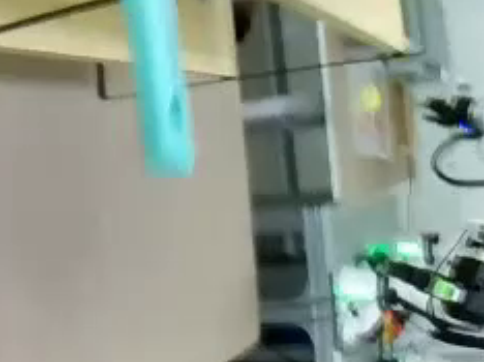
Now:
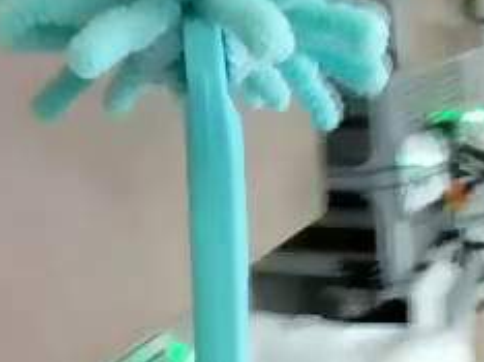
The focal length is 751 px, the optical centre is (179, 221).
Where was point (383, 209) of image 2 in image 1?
[320, 340]
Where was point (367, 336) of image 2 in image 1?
out of view
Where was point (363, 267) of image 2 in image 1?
out of view
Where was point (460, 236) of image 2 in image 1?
out of view
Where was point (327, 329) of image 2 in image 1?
out of view
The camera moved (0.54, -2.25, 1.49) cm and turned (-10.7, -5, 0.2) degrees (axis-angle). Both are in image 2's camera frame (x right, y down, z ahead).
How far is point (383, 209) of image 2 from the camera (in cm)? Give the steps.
Same point in image 1: (320, 340)
Lens distortion: too large to triangulate
Depth by eye ≈ 207.3 cm
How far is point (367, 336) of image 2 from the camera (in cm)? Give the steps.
Same point in image 1: out of view, so can't triangulate
Depth by eye ≈ 102.6 cm
